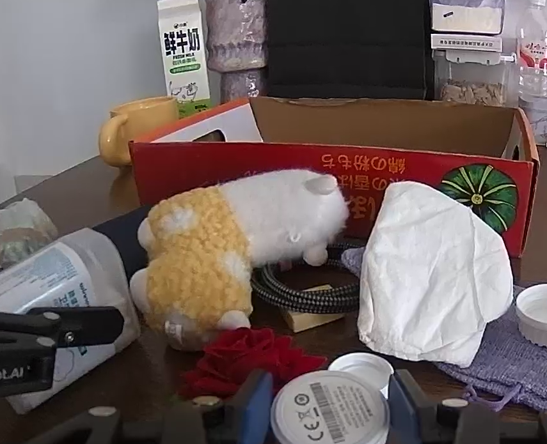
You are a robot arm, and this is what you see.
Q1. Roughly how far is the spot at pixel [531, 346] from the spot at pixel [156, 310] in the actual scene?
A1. Around 18.3 cm.

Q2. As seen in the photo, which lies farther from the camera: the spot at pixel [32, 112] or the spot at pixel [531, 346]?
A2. It would be the spot at pixel [32, 112].

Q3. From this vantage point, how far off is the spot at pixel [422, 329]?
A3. Around 20.6 cm.

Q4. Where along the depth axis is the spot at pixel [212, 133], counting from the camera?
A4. Close to 51.4 cm.

